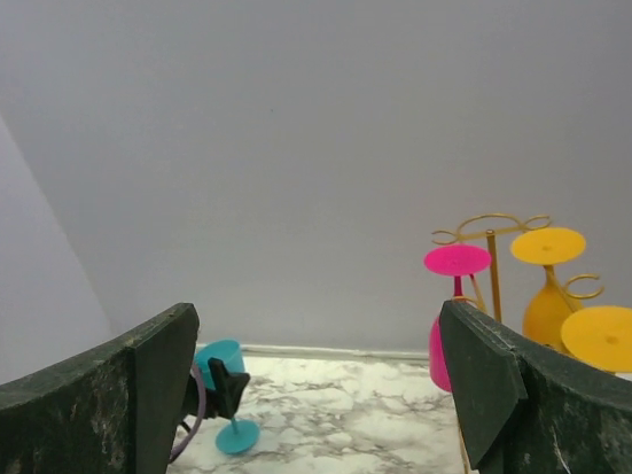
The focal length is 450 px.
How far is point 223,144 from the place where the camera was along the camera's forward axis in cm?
81.4

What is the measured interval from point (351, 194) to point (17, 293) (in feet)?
2.284

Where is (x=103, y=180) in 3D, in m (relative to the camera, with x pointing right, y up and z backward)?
(-0.429, 0.113, -0.937)

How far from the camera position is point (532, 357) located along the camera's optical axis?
0.091 metres

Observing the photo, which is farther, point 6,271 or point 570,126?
point 6,271

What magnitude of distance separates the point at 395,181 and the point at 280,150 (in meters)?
0.204

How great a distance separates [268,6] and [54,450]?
0.719m

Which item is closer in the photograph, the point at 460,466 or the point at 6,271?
the point at 460,466

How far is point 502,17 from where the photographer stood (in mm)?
599

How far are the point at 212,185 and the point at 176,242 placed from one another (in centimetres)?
17.2

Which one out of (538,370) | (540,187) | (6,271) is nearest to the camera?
(538,370)

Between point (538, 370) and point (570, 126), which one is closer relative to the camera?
point (538, 370)

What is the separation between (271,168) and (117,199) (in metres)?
0.360

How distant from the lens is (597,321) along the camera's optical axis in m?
0.358

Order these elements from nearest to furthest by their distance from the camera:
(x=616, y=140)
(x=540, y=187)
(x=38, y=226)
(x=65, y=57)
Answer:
1. (x=616, y=140)
2. (x=540, y=187)
3. (x=65, y=57)
4. (x=38, y=226)

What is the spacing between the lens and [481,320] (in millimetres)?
118

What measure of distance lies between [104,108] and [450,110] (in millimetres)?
620

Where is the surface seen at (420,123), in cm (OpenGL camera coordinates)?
(16.1, 17.5, -69.5)

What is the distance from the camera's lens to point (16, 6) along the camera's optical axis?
81.6cm

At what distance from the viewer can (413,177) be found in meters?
0.736

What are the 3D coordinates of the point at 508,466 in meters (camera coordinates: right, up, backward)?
(0.040, -0.048, -0.090)

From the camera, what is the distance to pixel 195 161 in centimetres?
84.8

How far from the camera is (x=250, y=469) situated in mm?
707
